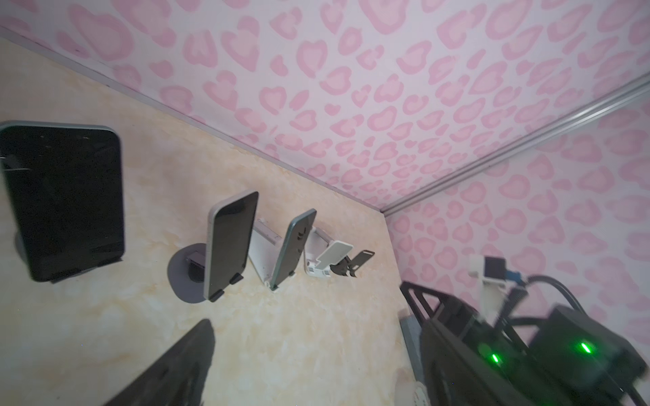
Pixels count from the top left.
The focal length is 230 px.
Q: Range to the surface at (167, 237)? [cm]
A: 34.6 cm
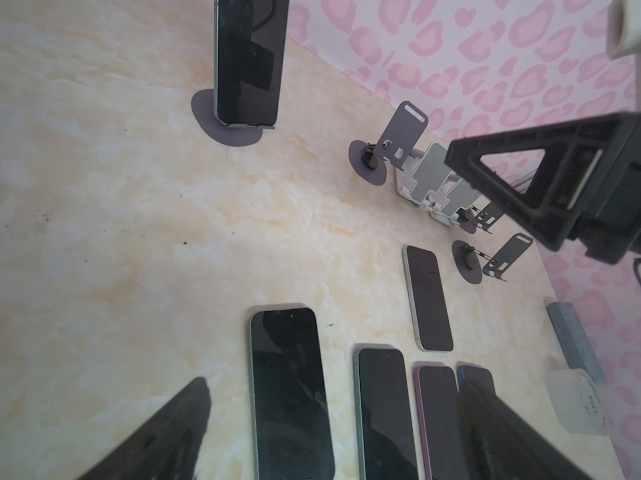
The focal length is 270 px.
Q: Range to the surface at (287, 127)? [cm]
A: 39.8 cm
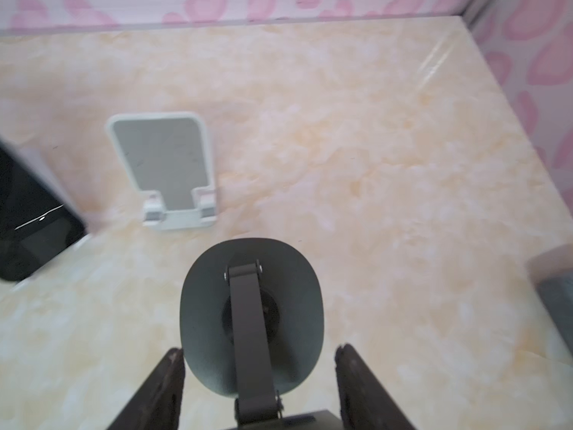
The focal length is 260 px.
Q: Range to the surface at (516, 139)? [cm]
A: 35.7 cm
